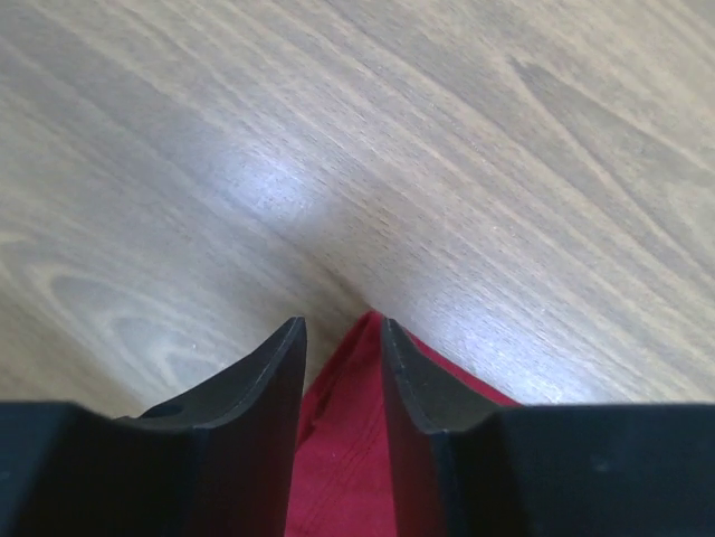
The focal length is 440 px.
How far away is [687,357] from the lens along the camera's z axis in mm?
180

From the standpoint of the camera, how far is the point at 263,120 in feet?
0.522

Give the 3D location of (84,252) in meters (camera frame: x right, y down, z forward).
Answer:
(-0.101, -0.008, 0.159)

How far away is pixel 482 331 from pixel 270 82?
123 millimetres

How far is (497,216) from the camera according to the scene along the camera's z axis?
16.9 cm

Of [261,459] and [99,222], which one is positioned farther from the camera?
[99,222]

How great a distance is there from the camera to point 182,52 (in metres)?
0.155

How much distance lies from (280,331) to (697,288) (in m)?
0.170

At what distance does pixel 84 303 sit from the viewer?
0.161 metres

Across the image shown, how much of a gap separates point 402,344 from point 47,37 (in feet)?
0.528

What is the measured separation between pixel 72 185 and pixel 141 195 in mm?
25

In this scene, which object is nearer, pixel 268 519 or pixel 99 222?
pixel 268 519

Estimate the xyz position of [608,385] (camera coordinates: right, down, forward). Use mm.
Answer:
(102, 46, 179)

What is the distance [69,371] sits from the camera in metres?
0.163

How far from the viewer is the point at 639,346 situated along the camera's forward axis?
7.02 inches

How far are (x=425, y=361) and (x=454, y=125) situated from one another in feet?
0.330

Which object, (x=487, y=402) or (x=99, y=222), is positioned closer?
(x=487, y=402)

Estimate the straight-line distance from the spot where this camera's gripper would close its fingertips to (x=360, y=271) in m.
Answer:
0.027

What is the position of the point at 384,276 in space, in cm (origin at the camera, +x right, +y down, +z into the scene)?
(0.9, 0.1, 16.8)

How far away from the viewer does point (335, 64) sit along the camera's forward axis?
0.522ft

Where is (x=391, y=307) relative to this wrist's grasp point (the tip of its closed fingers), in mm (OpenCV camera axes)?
(18, -6, 20)

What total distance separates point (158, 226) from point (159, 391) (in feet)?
0.204

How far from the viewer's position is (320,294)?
0.167 m

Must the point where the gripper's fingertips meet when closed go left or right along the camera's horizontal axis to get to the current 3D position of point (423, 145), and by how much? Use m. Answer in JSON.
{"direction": "right", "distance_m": 0.030}

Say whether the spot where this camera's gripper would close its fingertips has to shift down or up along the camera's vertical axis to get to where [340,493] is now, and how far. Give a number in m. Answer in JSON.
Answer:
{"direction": "down", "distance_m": 0.069}
